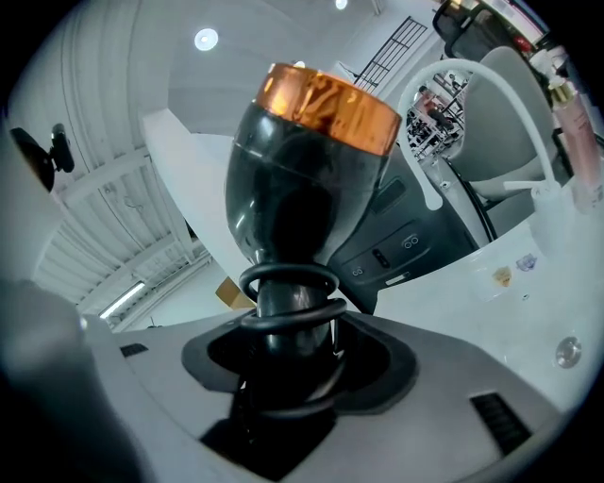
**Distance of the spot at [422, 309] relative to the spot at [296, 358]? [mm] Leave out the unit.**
362

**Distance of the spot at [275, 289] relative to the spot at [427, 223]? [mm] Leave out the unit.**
491

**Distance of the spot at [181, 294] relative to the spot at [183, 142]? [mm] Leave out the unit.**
3384

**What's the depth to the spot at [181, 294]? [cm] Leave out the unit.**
256.6

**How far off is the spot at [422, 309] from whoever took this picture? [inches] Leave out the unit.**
10.5

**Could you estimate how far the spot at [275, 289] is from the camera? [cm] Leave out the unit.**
8.5

